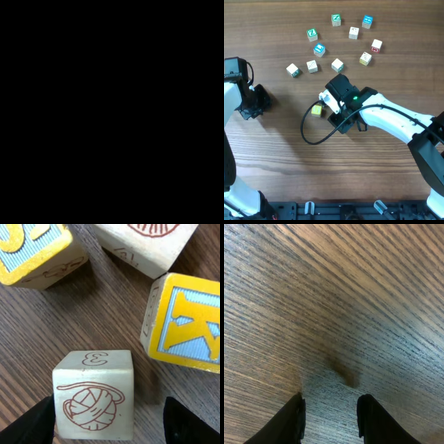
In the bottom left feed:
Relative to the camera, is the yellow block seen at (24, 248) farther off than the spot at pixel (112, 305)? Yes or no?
No.

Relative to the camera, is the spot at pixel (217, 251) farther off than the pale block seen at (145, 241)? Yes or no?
Yes.

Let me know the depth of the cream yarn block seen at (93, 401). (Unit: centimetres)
About 8 centimetres.

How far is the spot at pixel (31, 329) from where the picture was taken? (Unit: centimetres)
About 10 centimetres.

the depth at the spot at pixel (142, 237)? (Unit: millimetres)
About 63 millimetres.

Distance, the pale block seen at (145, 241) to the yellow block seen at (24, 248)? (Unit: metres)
About 0.04 metres.

